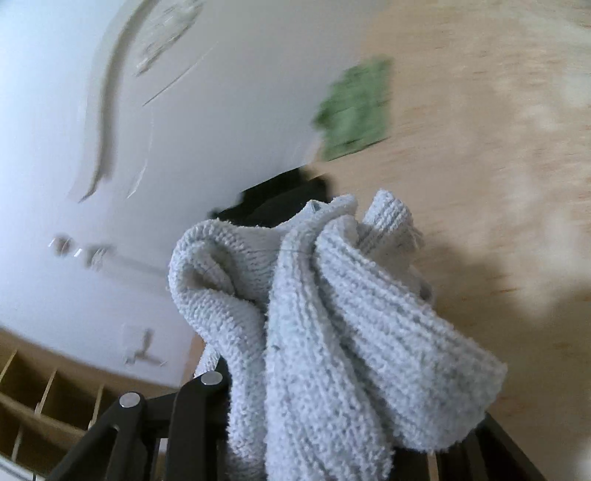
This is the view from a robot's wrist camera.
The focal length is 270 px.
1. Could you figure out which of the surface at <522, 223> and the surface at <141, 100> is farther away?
the surface at <141, 100>
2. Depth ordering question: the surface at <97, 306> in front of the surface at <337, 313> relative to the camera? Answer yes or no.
no
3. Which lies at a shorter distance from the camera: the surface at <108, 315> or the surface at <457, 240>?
the surface at <457, 240>
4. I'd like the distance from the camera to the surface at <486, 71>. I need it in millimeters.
approx. 271 millimeters
